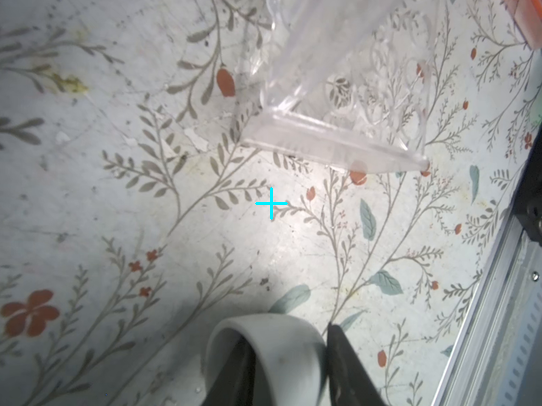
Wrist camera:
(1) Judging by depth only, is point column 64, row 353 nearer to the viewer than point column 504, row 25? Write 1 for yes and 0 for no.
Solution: 1
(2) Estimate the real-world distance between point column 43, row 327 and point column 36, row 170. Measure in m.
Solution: 0.048
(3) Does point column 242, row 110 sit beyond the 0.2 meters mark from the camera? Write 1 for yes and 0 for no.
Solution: 0
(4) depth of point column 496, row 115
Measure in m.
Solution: 0.178
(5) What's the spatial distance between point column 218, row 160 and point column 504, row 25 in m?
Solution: 0.252
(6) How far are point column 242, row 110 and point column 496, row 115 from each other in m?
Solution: 0.211
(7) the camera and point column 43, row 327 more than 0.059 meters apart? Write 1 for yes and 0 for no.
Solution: 1
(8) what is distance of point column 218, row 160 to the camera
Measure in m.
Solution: 0.102
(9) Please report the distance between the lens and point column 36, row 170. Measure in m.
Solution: 0.083
